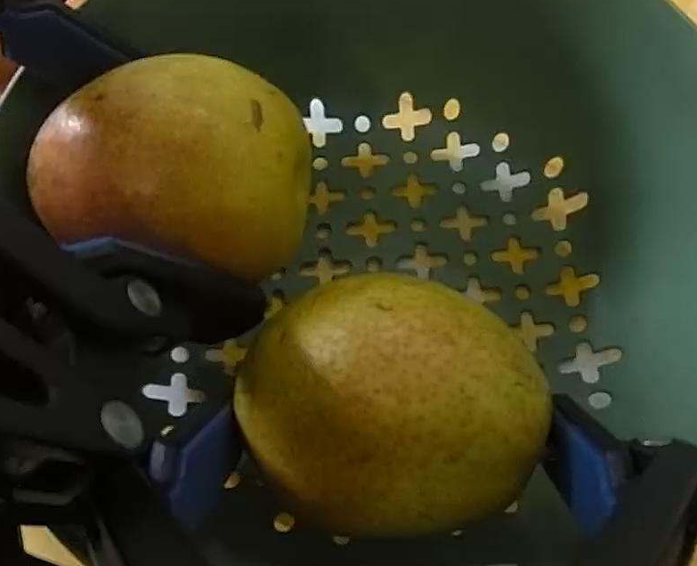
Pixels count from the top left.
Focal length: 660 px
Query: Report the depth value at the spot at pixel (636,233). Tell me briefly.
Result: The range from the camera to the spot at pixel (636,233) is 19.3 cm.
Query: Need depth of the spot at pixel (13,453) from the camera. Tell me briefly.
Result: The camera sees the spot at pixel (13,453) at a depth of 7.0 cm.
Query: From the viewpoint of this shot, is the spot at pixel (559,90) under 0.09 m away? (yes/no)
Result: no
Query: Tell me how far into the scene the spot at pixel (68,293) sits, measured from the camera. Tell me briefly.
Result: The depth of the spot at pixel (68,293) is 8.9 cm.
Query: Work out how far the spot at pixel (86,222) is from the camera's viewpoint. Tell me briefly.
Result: The spot at pixel (86,222) lies at roughly 13.2 cm from the camera.
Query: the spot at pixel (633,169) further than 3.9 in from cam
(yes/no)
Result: yes
